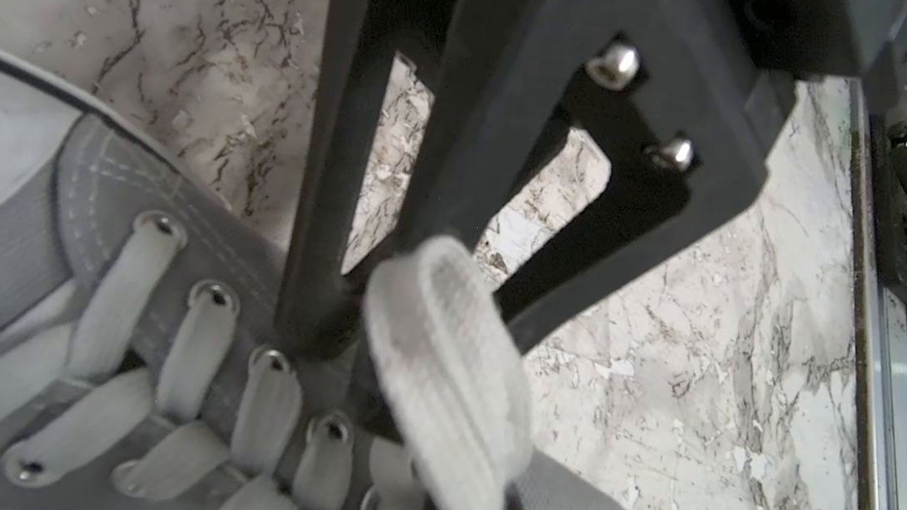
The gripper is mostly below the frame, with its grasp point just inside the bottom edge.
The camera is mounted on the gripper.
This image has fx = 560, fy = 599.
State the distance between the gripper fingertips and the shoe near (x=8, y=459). Approx. 7.5cm.
